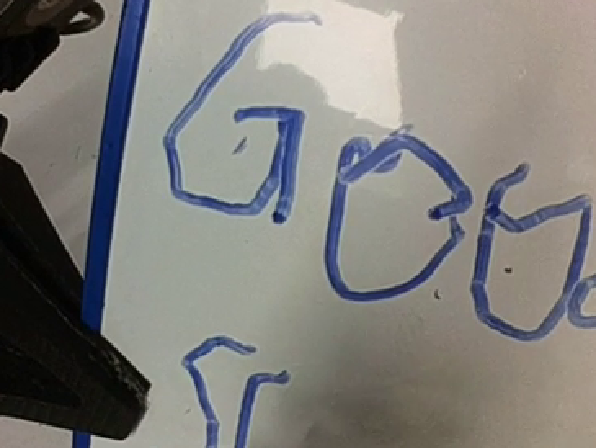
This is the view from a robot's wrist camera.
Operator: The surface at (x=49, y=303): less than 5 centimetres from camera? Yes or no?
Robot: no
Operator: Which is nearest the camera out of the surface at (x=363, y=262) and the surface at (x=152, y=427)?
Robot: the surface at (x=363, y=262)
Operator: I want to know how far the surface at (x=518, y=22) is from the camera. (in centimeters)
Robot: around 8.9 centimetres
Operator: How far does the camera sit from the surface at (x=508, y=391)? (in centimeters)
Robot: around 10.5 centimetres
